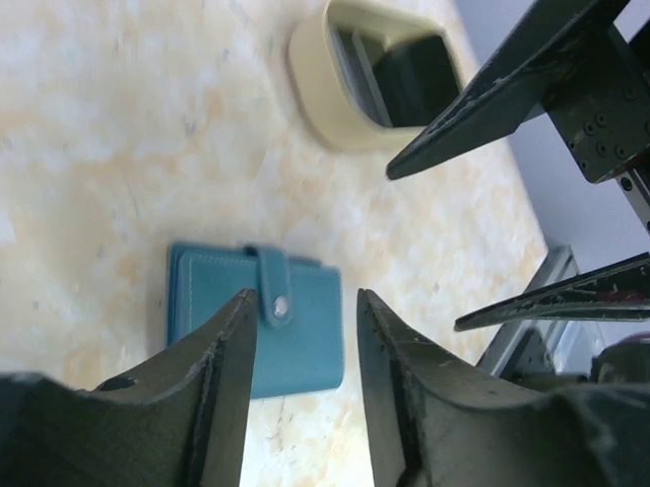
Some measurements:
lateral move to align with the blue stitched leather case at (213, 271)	45 mm left
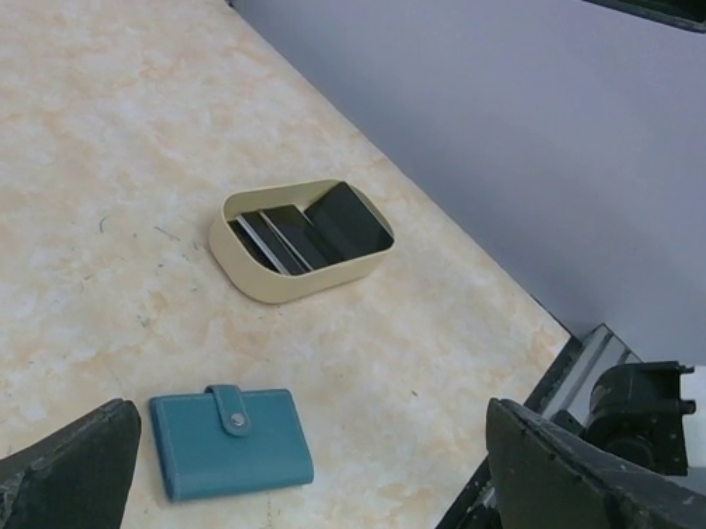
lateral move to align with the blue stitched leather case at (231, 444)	53 mm left
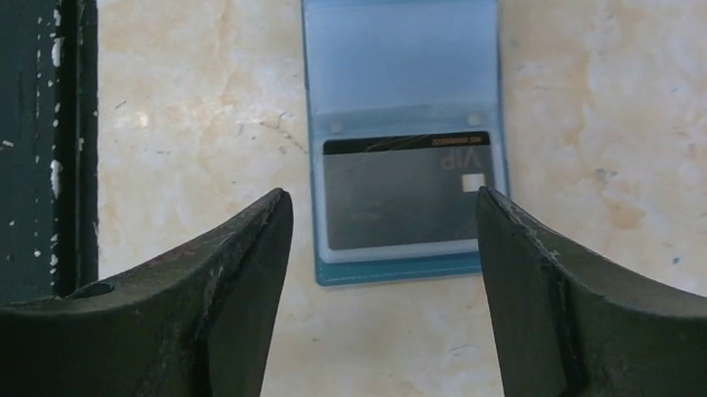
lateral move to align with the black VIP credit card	8 mm right
